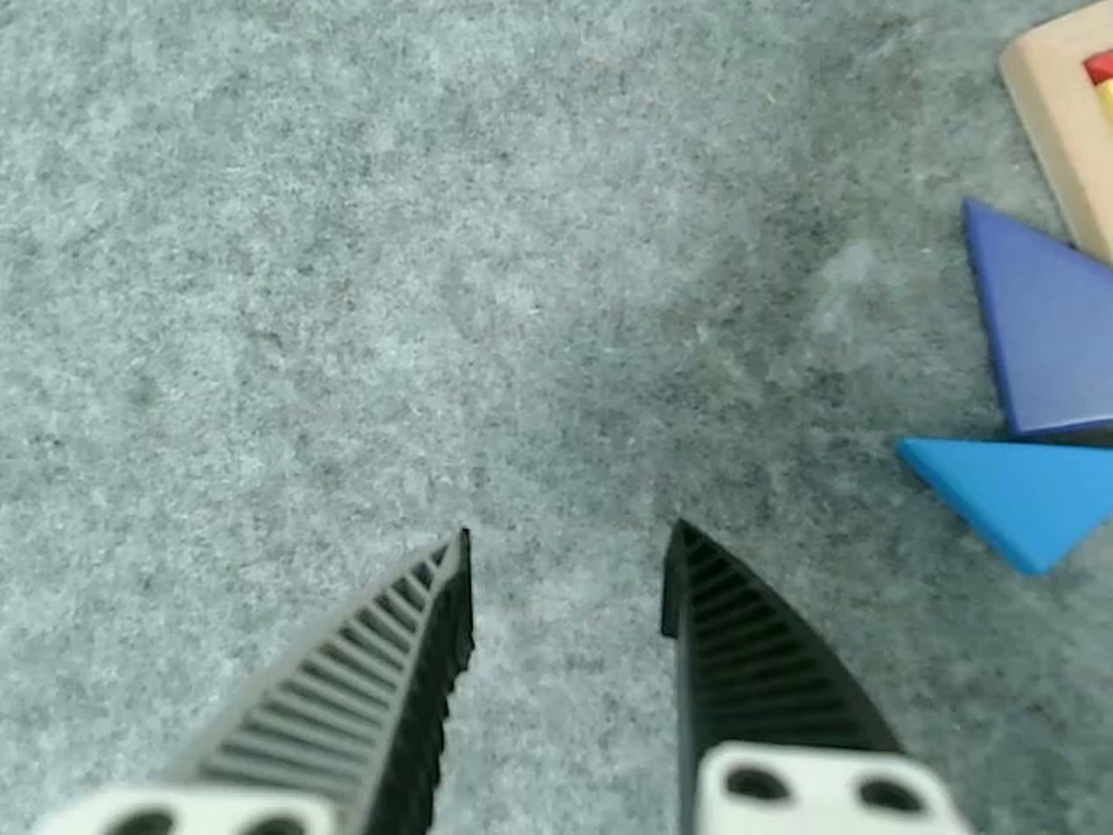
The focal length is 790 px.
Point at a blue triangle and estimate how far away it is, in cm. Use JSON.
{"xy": [1019, 494], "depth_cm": 12.7}
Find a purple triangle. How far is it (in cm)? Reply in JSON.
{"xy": [1051, 340], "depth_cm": 13.5}
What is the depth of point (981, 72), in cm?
14.4
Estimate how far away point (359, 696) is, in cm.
9.0
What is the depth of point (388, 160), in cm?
15.5
